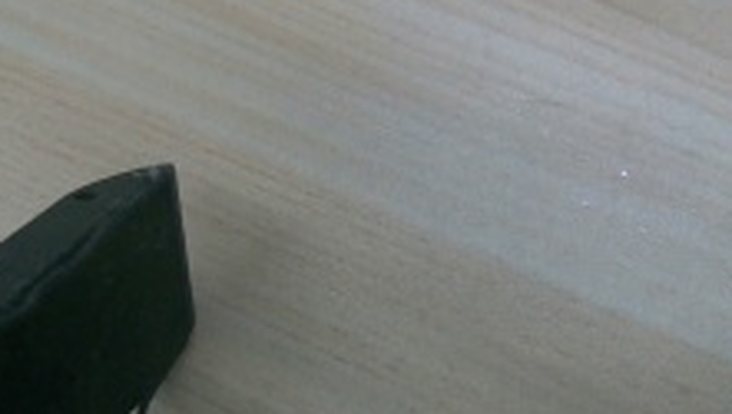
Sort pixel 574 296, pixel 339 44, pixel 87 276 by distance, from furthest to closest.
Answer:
pixel 339 44, pixel 574 296, pixel 87 276

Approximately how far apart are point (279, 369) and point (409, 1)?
61mm

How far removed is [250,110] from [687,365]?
7.3 centimetres

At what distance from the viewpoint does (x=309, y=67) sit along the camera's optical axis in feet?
0.378

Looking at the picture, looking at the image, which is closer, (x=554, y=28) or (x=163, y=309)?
(x=163, y=309)

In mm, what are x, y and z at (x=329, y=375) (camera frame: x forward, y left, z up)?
(97, 4, -22)

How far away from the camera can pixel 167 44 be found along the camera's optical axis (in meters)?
0.120

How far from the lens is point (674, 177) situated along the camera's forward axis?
10.0 centimetres

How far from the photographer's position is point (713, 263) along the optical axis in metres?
0.095

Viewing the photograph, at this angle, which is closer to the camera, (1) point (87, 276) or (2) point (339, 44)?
(1) point (87, 276)

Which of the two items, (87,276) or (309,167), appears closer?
(87,276)

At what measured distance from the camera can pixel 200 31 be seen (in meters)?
0.121

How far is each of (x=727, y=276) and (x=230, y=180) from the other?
0.236 feet

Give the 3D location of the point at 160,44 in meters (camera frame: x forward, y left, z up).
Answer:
(0.121, 0.033, 0.027)

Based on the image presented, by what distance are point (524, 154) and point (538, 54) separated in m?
0.018

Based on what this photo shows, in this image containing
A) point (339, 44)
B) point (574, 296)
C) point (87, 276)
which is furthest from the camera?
point (339, 44)

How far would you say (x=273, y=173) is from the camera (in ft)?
0.358

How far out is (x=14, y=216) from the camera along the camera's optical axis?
0.367ft

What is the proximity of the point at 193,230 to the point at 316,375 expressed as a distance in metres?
0.028

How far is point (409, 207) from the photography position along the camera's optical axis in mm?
104

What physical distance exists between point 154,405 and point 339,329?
0.082ft

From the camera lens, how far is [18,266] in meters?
0.066

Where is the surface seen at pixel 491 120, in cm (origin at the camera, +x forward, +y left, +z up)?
(10.7, -1.9, 1.3)
